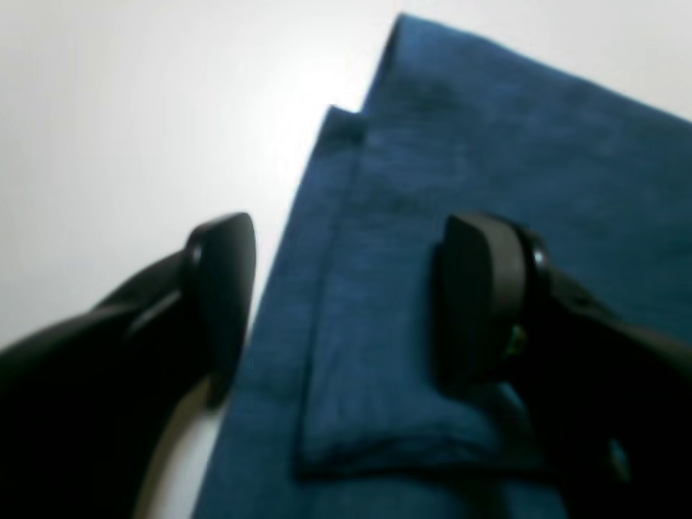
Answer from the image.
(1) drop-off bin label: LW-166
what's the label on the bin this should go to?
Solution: The drop-off bin is labelled LW-166.
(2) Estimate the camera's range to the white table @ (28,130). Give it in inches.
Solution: 5.1 inches
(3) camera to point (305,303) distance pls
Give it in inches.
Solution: 4.3 inches
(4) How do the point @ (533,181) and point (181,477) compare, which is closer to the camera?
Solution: point (181,477)
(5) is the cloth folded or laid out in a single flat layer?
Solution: It's folded over on itself, with layered edges showing.
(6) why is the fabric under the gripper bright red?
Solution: It isn't red, it's dark blue.
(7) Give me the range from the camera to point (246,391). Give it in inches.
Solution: 4.0 inches
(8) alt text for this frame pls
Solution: Two dark gripper fingers over a piece of blue fabric on a pale surface.
